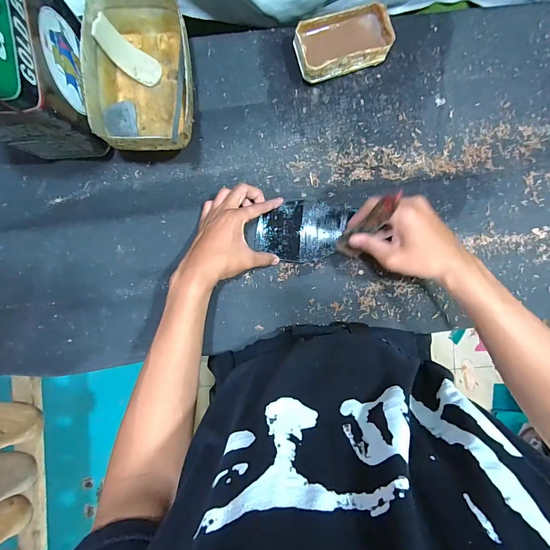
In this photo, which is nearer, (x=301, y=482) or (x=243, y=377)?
(x=301, y=482)

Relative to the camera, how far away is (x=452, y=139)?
505mm

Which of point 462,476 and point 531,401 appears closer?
point 462,476

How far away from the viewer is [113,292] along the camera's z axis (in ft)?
1.58

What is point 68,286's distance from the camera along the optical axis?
1.579 feet

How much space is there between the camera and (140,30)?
44.0 centimetres

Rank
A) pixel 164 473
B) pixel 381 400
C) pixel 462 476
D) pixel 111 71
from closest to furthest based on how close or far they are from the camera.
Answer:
1. pixel 462 476
2. pixel 381 400
3. pixel 164 473
4. pixel 111 71

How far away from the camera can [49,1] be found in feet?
1.16

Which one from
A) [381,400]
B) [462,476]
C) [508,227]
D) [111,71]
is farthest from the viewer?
[508,227]

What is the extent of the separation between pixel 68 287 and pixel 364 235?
42.8 cm

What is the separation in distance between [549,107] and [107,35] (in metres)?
0.65

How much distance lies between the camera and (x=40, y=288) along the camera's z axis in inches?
18.68

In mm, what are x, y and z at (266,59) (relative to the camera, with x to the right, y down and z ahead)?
(-12, -306, 461)

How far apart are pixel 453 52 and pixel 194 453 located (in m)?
0.61

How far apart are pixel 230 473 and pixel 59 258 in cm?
41.2

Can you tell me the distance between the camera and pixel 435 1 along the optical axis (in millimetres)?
715

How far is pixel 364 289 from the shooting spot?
48.9 centimetres

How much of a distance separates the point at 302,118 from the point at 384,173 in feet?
0.49

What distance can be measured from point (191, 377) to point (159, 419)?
5.3cm

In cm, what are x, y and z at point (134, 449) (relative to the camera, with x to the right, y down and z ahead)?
(-14.1, 17.5, 32.9)

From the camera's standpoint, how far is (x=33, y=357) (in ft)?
1.59

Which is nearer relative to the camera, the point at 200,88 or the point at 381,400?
the point at 381,400

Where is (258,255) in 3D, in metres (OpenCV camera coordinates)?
(-0.022, -0.026, 0.435)
